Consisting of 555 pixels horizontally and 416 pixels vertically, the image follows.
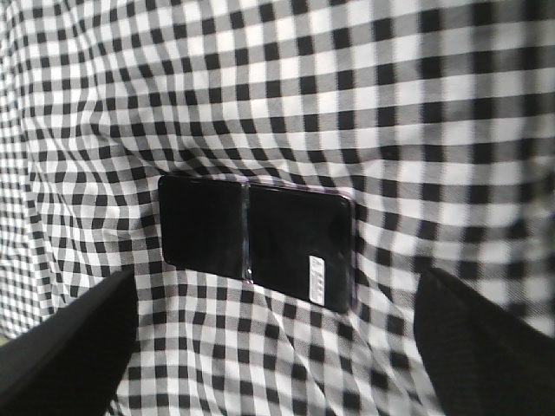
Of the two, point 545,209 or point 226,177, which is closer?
point 545,209

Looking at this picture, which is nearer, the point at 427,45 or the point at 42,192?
the point at 427,45

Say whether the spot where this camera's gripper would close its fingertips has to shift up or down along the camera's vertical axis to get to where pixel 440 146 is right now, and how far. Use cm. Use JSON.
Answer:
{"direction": "up", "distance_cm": 5.4}

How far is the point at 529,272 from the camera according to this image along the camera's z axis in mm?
211

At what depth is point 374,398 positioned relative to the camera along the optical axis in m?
0.246

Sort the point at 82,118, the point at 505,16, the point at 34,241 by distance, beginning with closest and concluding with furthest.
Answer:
the point at 505,16, the point at 82,118, the point at 34,241

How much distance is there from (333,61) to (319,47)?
11 mm

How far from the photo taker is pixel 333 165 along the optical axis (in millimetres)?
242

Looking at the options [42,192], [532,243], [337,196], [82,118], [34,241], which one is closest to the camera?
[532,243]

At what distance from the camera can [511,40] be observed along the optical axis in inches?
7.39

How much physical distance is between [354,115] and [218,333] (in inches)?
7.53

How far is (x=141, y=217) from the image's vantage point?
345 mm

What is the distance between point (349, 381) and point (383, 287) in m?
0.063

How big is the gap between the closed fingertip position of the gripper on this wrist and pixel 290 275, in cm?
16.9

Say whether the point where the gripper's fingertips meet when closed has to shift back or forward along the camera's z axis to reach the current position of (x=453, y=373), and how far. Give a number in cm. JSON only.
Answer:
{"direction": "back", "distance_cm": 2.1}

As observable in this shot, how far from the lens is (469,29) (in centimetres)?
18.9

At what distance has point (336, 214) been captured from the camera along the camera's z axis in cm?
25.7

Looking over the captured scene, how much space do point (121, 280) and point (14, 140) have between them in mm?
532

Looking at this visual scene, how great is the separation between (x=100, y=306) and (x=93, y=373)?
14 millimetres

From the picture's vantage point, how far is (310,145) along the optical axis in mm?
241

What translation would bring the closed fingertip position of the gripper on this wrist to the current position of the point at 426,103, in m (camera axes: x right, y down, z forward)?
(0.070, -0.073, 0.081)

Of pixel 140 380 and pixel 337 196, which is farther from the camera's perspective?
pixel 140 380

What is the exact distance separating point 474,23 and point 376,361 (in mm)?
184

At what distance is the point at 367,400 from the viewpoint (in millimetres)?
248

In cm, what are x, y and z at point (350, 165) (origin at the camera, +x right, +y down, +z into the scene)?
(4.0, -1.6, 23.5)

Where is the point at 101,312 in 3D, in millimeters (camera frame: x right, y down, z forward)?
(-39, 26, 95)

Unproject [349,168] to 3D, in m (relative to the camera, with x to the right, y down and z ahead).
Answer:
(0.040, -0.015, 0.237)
